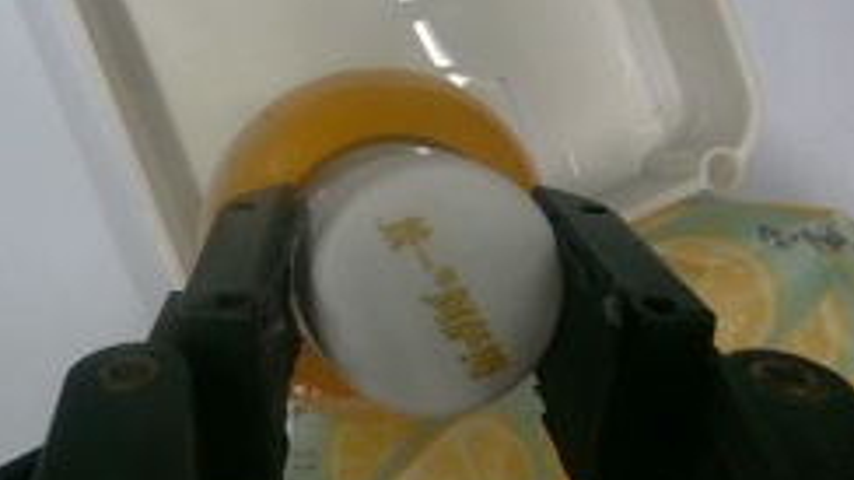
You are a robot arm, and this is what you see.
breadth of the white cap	31 mm
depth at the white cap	91 mm
